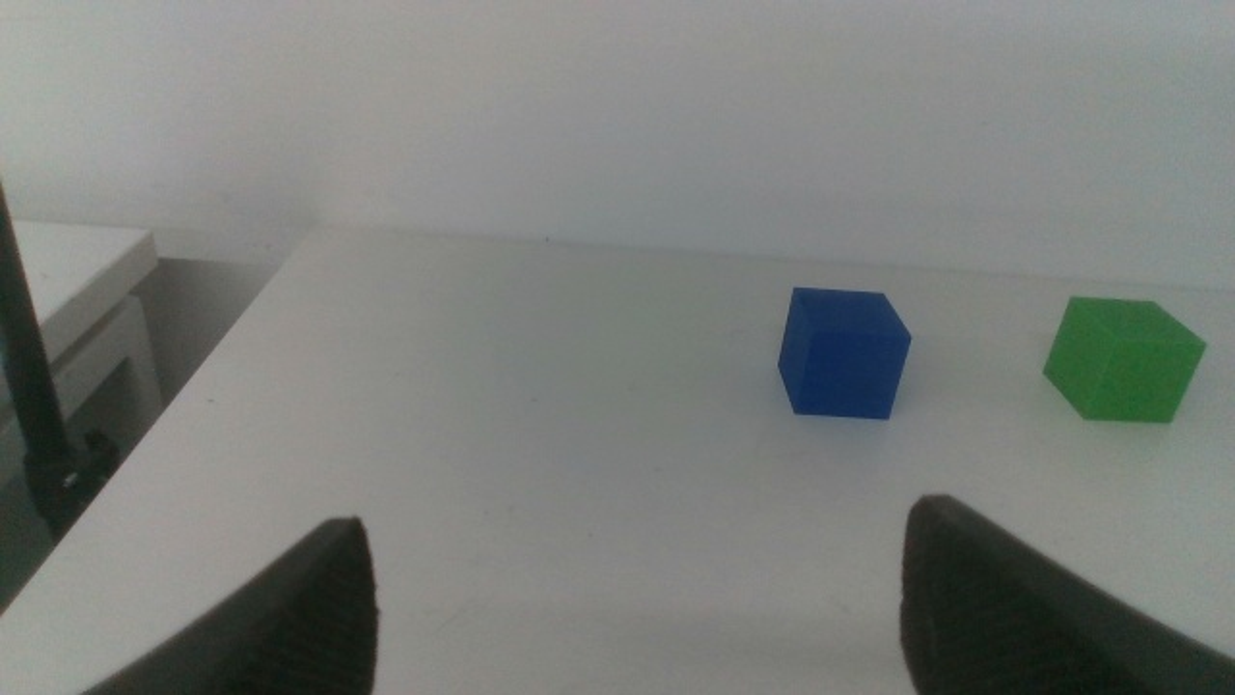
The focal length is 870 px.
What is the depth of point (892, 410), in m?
0.47
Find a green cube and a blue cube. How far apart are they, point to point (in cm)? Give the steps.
Green cube: pixel (1125, 350), depth: about 45.4 cm
Blue cube: pixel (846, 334), depth: about 43.8 cm
Gap across the image: about 14.9 cm
Depth gap = 45.4 - 43.8 = 1.6 cm
Straight-line distance = sqrt(gap across the image^2 + depth gap^2) = sqrt(14.9^2 + 1.6^2) = 15.0 cm
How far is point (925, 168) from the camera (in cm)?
62.0
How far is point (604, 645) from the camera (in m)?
0.32
